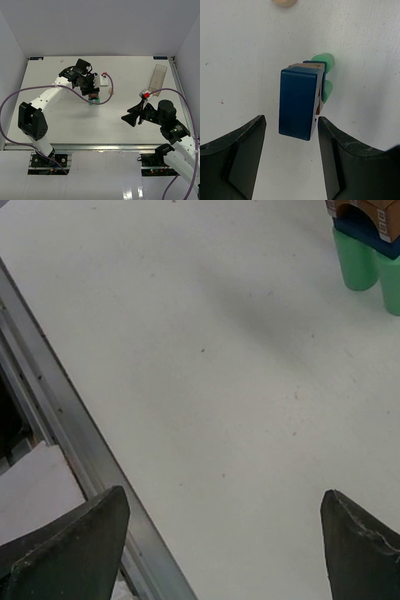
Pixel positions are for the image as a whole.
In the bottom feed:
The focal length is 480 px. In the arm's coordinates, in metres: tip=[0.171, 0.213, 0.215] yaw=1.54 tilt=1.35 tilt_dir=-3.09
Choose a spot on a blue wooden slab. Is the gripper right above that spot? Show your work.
Blue wooden slab: at (389, 246)
Where the gripper would land: (336, 594)
Gap right in the image: about 0.067 m
Gap up in the image: about 0.212 m
Image right, in the arm's axes = (cos(yaw), sin(yaw)) = (cos(1.54), sin(1.54)) = (0.031, 1.000)
Image up, in the arm's axes = (-sin(yaw), cos(yaw)) = (-1.000, 0.031)
Move = gap right * image right + gap up * image up = 0.067 * (0.031, 1.000) + 0.212 * (-1.000, 0.031) = (-0.210, 0.074) m
New position = tip + move = (0.171, 0.213) + (-0.210, 0.074) = (-0.039, 0.287) m
Length of the move = sqrt((-0.210)^2 + 0.074^2) = 0.223 m
Lined up (within 0.02 m)? 0.223 >= 0.02, so no
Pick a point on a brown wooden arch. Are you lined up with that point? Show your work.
Brown wooden arch: at (398, 219)
Where the gripper would land: (336, 594)
Gap right in the image: about 0.074 m
Gap up in the image: about 0.213 m
Image right, in the arm's axes = (cos(yaw), sin(yaw)) = (cos(1.54), sin(1.54)) = (0.031, 1.000)
Image up, in the arm's axes = (-sin(yaw), cos(yaw)) = (-1.000, 0.031)
Move = gap right * image right + gap up * image up = 0.074 * (0.031, 1.000) + 0.213 * (-1.000, 0.031) = (-0.211, 0.081) m
New position = tip + move = (0.171, 0.213) + (-0.211, 0.081) = (-0.040, 0.294) m
Length of the move = sqrt((-0.211)^2 + 0.081^2) = 0.226 m
Lined up (within 0.02 m)? 0.226 >= 0.02, so no
